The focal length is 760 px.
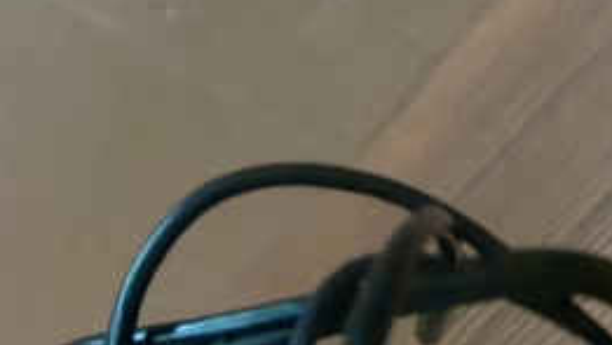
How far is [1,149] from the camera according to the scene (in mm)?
761

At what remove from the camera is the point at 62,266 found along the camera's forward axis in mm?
864

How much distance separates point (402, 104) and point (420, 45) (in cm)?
6.0

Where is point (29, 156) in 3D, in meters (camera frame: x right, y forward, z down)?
(-0.272, 0.767, -0.016)

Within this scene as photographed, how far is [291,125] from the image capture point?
73.6cm

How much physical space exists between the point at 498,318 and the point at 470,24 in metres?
0.29

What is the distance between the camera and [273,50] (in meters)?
0.68

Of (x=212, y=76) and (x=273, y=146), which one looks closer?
(x=212, y=76)

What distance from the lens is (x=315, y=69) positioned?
27.37 inches

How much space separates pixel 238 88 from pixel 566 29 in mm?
305

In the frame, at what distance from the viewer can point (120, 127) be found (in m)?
0.74

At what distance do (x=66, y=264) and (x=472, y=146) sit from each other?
1.643ft

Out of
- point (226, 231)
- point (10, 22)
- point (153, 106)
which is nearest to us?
point (10, 22)

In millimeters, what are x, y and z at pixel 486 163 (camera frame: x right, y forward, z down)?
(133, 552, -7)

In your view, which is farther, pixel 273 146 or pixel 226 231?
pixel 226 231

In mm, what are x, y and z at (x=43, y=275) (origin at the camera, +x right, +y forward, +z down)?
(-294, 876, 116)

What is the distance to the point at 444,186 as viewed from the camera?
1.925 feet

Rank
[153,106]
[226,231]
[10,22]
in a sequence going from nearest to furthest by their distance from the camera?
[10,22], [153,106], [226,231]

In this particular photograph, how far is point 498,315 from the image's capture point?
0.47 m

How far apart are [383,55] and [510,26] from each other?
126mm

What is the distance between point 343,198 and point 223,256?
0.19 metres

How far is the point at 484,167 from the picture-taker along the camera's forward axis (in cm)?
55.3
